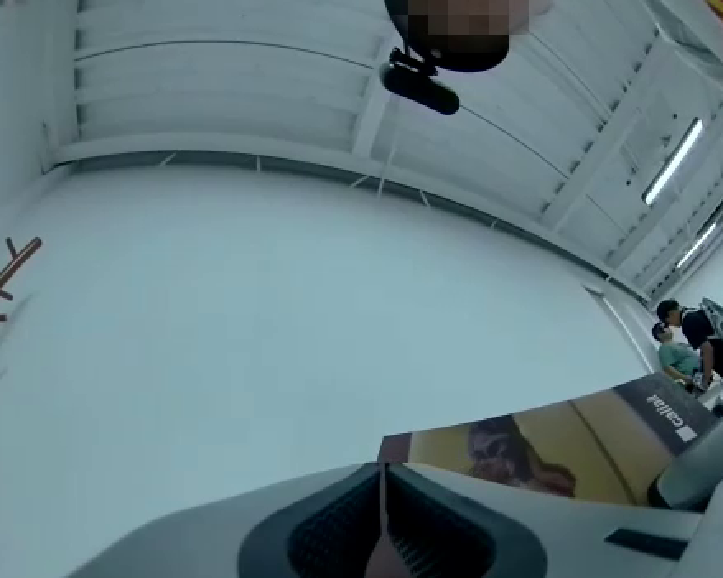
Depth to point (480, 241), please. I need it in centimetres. Estimated at 157.4cm.
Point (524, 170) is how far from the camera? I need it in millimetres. 1780mm, roughly.
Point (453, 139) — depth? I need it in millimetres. That's 1595mm.
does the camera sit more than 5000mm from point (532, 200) No.
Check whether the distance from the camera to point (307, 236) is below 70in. Yes.
